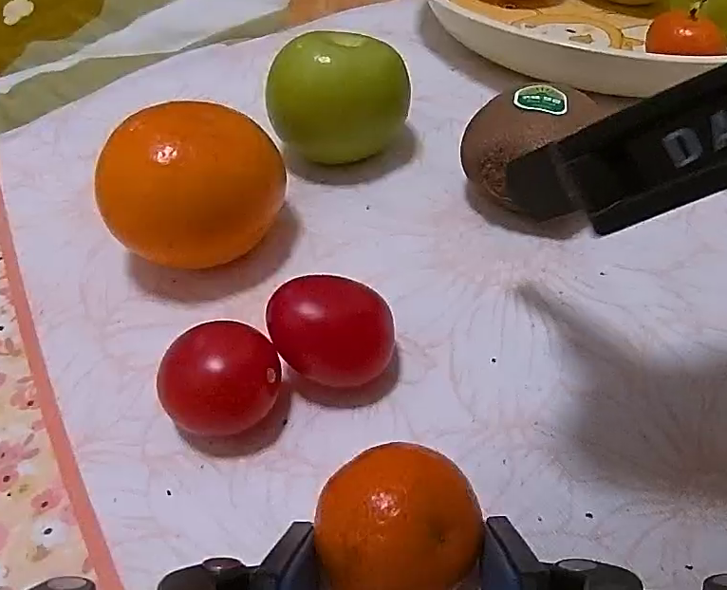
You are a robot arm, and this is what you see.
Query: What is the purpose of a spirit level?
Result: A spirit level is used to check whether a surface is horizontal or vertical.
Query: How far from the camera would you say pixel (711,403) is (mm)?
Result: About 184 mm.
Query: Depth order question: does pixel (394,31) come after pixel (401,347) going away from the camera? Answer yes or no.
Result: Yes.
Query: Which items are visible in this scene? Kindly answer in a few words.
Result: Orange fruits, red fruits, green fruit, kiwi, plate, gripper
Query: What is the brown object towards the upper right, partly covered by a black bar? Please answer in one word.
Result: Kiwi
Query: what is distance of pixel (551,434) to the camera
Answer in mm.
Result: Approximately 182 mm.
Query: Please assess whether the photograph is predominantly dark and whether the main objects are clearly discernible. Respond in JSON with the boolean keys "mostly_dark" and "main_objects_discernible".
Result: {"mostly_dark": false, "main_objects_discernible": true}
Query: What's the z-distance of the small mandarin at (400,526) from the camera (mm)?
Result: Close to 129 mm.
